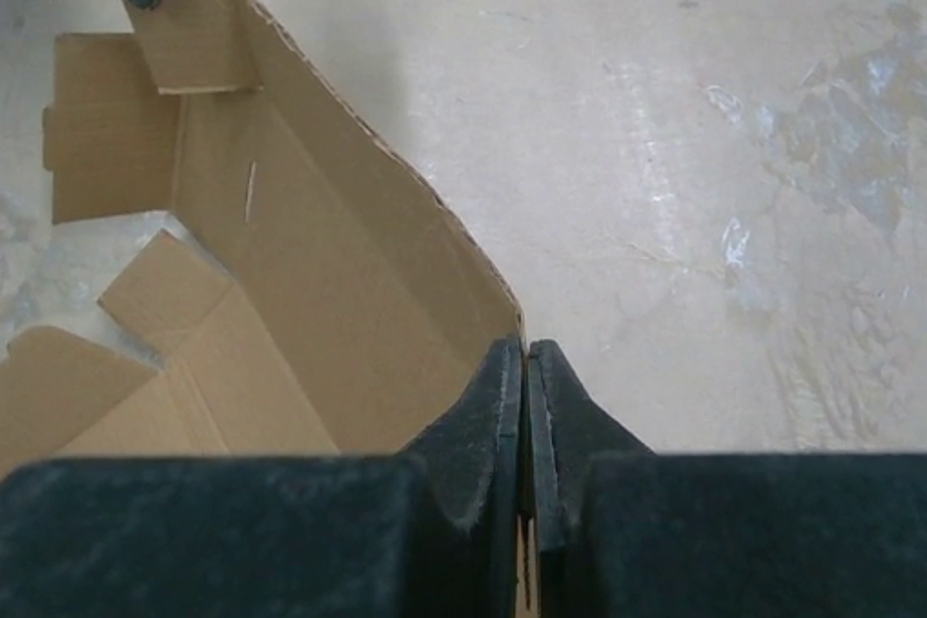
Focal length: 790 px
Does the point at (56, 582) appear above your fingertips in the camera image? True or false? False.
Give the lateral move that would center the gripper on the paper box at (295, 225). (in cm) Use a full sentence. The left-right offset of the paper box at (295, 225) with respect to the end effector is 8.5 centimetres to the left.
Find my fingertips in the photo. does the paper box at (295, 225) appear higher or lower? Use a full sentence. In the photo, the paper box at (295, 225) appears higher than the fingertips.
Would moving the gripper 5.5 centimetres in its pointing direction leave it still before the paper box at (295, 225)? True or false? true
